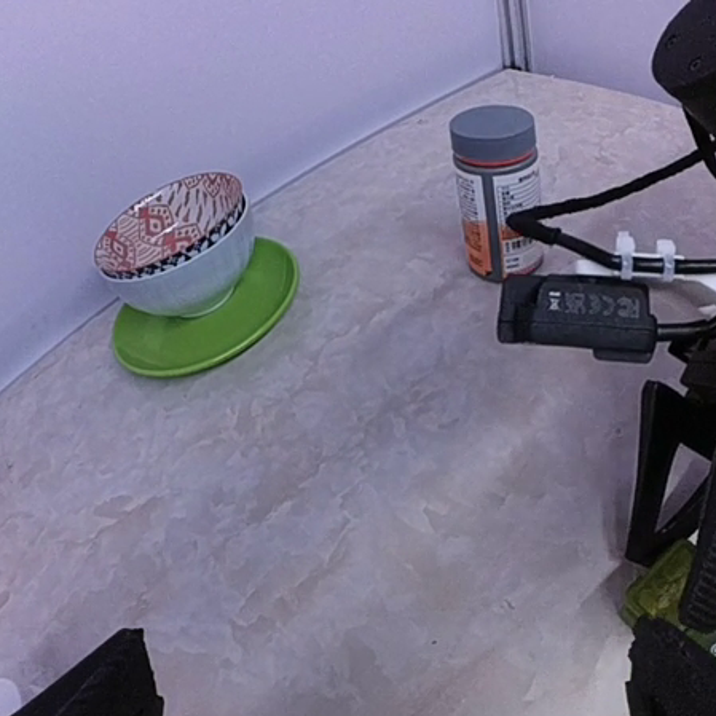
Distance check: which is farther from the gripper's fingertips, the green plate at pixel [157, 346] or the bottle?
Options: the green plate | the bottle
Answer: the green plate
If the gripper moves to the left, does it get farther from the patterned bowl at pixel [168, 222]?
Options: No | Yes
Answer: No
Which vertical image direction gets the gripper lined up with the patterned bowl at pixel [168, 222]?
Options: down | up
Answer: up
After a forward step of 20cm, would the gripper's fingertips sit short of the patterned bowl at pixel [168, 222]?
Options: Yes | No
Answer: Yes
